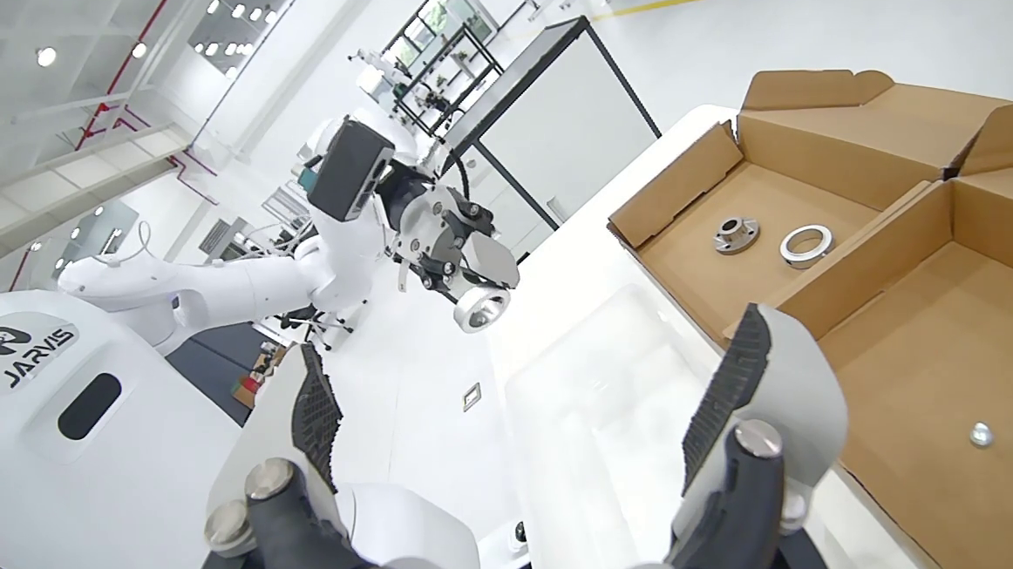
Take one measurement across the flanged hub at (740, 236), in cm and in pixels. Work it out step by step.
Physical span: about 5.1 cm
Edge pixels: (714, 236), (758, 236)
Span in the image = 758 - 714 = 44 px
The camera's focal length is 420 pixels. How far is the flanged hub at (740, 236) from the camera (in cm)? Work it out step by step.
Distance from the camera = focal length * physical span / span in the image = 420 * 5.1 / 44 = 48.7 cm
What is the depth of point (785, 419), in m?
0.080
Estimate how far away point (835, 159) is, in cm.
42.8
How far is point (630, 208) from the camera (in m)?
0.614
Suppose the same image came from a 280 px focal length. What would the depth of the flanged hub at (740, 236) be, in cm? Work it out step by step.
Distance from the camera = focal length * physical span / span in the image = 280 * 5.1 / 44 = 32.5 cm
